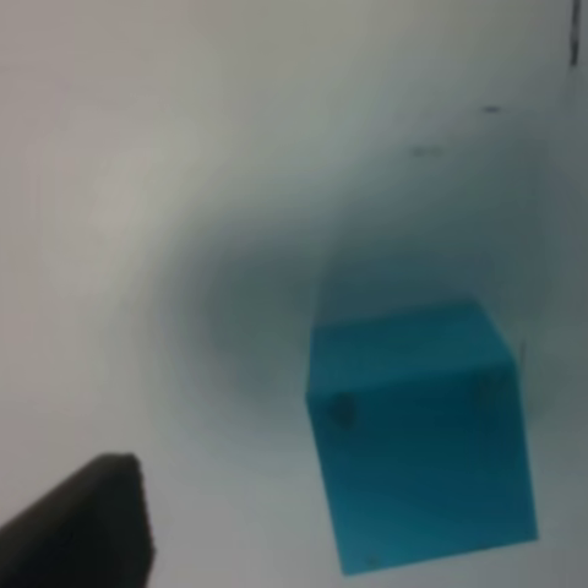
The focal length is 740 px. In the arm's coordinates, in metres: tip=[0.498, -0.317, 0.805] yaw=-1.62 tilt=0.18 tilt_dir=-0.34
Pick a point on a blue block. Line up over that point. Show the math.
Blue block: at (414, 404)
Spot straight below the gripper: (404, 437)
Gap right in the picture ≈ 0.002 m
Gap up in the picture ≈ 0.007 m
Picture right, in the arm's axes = (cos(yaw), sin(yaw)) = (cos(-1.62), sin(-1.62)) = (-0.049, -0.999)
Picture up, in the arm's axes = (-sin(yaw), cos(yaw)) = (0.999, -0.049)
Move = gap right × picture right + gap up × picture up = 0.002 × (-0.049, -0.999) + 0.007 × (0.999, -0.049) = (0.007, -0.002) m
Target = tip + move = (0.498, -0.317) + (0.007, -0.002) = (0.505, -0.319) m
Length of the move = √(0.007² + (-0.002)²) = 0.007 m
Lined up already (within 0.02 m)? 0.007 < 0.02, so yes
